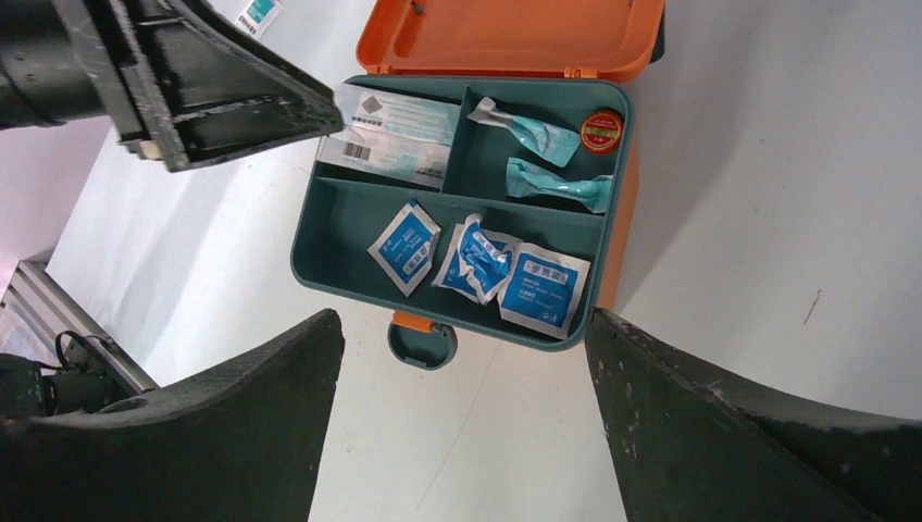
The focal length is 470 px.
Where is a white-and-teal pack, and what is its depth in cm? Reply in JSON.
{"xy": [543, 290], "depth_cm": 27.7}
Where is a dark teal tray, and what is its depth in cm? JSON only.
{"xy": [353, 201], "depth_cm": 34.9}
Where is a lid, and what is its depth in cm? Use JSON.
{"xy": [551, 38], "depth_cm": 32.3}
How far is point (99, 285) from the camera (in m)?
0.634
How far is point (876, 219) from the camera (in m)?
0.309
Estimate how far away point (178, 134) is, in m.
0.214
